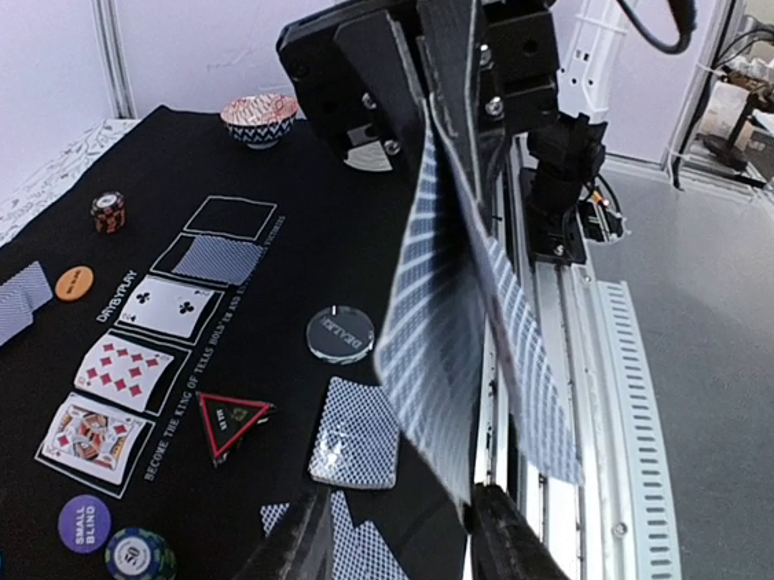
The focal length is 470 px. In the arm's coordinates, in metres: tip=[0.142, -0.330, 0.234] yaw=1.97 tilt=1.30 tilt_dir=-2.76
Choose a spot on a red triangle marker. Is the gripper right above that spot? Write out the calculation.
Red triangle marker: at (228, 417)
Where the gripper would land: (402, 503)
Error right in the image ≈ -0.120 m
Error up in the image ≈ 0.138 m
Image right, in the arm's axes = (cos(yaw), sin(yaw)) = (cos(1.97), sin(1.97)) = (-0.389, 0.921)
Image up, in the arm's axes = (-sin(yaw), cos(yaw)) = (-0.921, -0.389)
Move = error right × image right + error up × image up = -0.120 × (-0.389, 0.921) + 0.138 × (-0.921, -0.389) = (-0.080, -0.164) m
Goal = tip + move = (0.142, -0.330) + (-0.080, -0.164) = (0.062, -0.494) m
Length of the move = √((-0.080)² + (-0.164)²) = 0.182 m
Lined up (within 0.02 m)? 0.182 ≥ 0.02, so no
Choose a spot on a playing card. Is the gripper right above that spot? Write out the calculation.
Playing card: at (91, 437)
Where the gripper would land: (402, 503)
Error right in the image ≈ -0.235 m
Error up in the image ≈ 0.100 m
Image right, in the arm's axes = (cos(yaw), sin(yaw)) = (cos(1.97), sin(1.97)) = (-0.389, 0.921)
Image up, in the arm's axes = (-sin(yaw), cos(yaw)) = (-0.921, -0.389)
Move = error right × image right + error up × image up = -0.235 × (-0.389, 0.921) + 0.100 × (-0.921, -0.389) = (-0.001, -0.255) m
Goal = tip + move = (0.142, -0.330) + (-0.001, -0.255) = (0.141, -0.585) m
Length of the move = √((-0.001)² + (-0.255)²) = 0.255 m
Lined up (within 0.02 m)? 0.255 ≥ 0.02, so no
